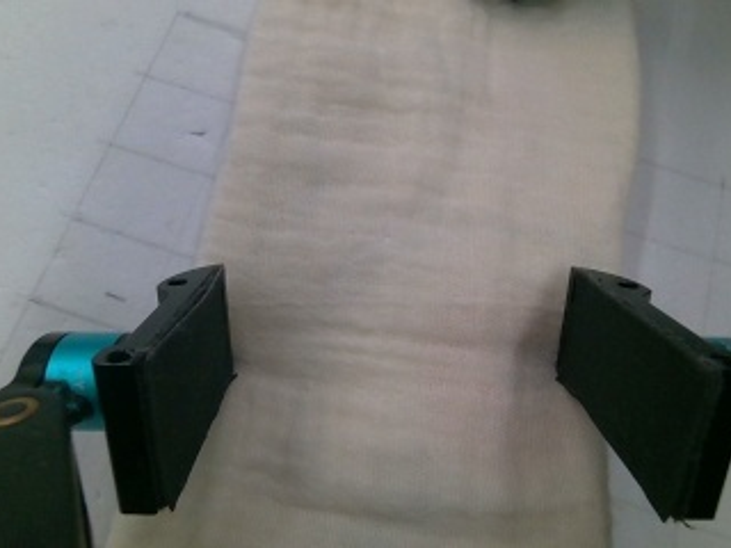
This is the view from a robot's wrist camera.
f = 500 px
[request] Camera-wise, the cloth near column 412, row 172 or the spot at pixel column 142, row 505, which is closer?
[reply] The spot at pixel column 142, row 505
[request] Is the spot at pixel column 553, row 268 farther from the camera than the spot at pixel column 147, row 453, or is it the other way around?
[reply] The spot at pixel column 553, row 268
[request] From the spot at pixel column 142, row 505, how far is the spot at pixel column 414, row 238?
[reply] 7.5 centimeters
[request] How far away does the spot at pixel column 414, row 238 sit from the point where this was shot?
[reply] 11.4 centimeters
[request] What is the true 3D distance from the cloth near column 412, row 172 to the spot at pixel column 147, row 101?
[reply] 6.6 centimeters
[request] What's the camera's distance to the spot at pixel column 147, row 101?
[reply] 11.8 centimeters
[request] Measure the spot at pixel column 709, row 272 to the spot at pixel column 553, row 268, straight line.
[reply] 4.1 centimeters
